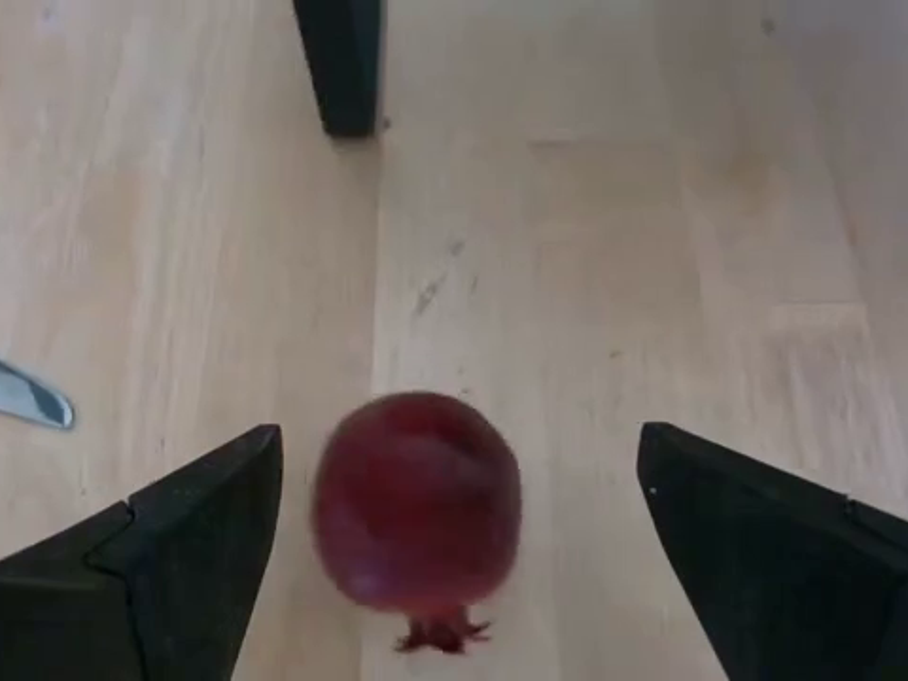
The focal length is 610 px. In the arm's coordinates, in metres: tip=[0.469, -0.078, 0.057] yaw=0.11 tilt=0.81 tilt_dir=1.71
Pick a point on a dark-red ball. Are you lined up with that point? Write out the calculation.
Dark-red ball: pixel (417, 506)
Spot straight below the gripper: (455, 467)
Error right in the picture ≈ -0.008 m
Error up in the picture ≈ -0.007 m
Picture right, in the arm's axes = (cos(yaw), sin(yaw)) = (cos(0.11), sin(0.11)) = (0.994, 0.110)
Picture up, in the arm's axes = (-sin(yaw), cos(yaw)) = (-0.110, 0.994)
Move = error right × picture right + error up × picture up = -0.008 × (0.994, 0.110) + (-0.007) × (-0.110, 0.994) = (-0.007, -0.008) m
Goal = tip + move = (0.469, -0.078) + (-0.007, -0.008) = (0.462, -0.086) m
Distance to move = √((-0.007)² + (-0.008)²) = 0.011 m
Lined up (within 0.02 m)? 0.011 < 0.02, so yes
